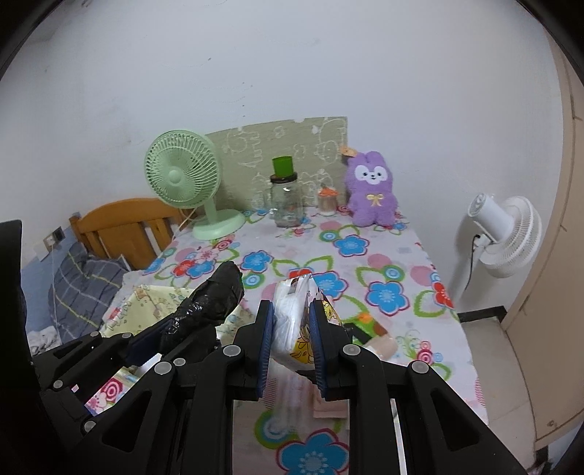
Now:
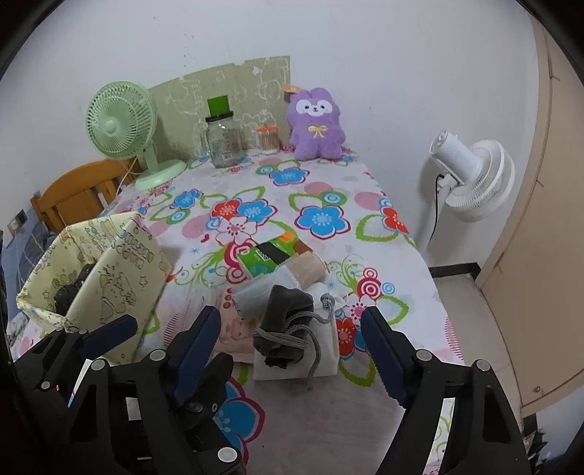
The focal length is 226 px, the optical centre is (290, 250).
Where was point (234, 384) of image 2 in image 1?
[330, 433]
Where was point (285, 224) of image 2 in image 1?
[358, 301]
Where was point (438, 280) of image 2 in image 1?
[467, 325]
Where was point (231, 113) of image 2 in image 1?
[295, 176]
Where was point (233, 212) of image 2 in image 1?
hidden
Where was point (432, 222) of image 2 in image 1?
[467, 276]
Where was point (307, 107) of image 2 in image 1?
[365, 174]
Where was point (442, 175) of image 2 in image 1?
[478, 236]
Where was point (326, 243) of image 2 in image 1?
[392, 320]
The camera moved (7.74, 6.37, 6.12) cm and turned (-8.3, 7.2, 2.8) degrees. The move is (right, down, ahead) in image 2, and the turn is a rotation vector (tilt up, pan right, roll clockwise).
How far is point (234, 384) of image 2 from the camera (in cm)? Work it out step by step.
Match in image 1: (330, 433)
Lens distortion: too large to triangulate
Depth by eye ≈ 16.5 cm
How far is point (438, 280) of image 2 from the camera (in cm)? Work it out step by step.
Match in image 1: (467, 325)
Lens distortion: too large to triangulate
Depth by eye ≈ 106.3 cm
